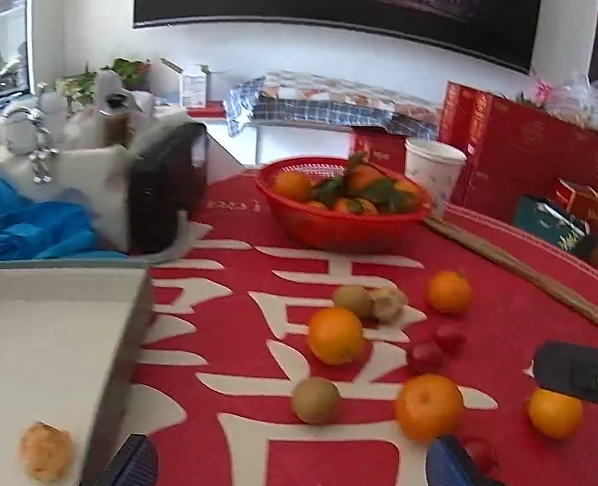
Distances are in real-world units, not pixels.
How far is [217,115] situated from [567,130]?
1.430 meters

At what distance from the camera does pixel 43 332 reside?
233 millimetres

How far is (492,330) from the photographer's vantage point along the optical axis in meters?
0.288

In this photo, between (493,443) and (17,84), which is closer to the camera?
(493,443)

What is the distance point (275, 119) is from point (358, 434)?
1.499 meters

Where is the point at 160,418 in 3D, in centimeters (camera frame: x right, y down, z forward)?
(-7.7, 9.3, 19.2)

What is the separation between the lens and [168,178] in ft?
1.007

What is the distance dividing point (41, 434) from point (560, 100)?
1.902m

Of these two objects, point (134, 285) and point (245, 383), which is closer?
point (245, 383)

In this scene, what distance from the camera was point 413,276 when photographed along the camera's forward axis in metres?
0.345

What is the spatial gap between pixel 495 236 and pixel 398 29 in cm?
156.4

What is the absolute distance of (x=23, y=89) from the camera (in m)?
1.554

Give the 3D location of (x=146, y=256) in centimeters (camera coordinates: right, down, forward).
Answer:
(-13.1, 0.8, 32.7)

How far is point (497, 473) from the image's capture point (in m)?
0.174

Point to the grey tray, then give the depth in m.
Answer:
(132, 346), 0.207 m

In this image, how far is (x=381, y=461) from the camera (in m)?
0.179

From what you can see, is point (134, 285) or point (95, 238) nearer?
point (134, 285)

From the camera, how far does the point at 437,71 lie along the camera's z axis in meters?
1.783
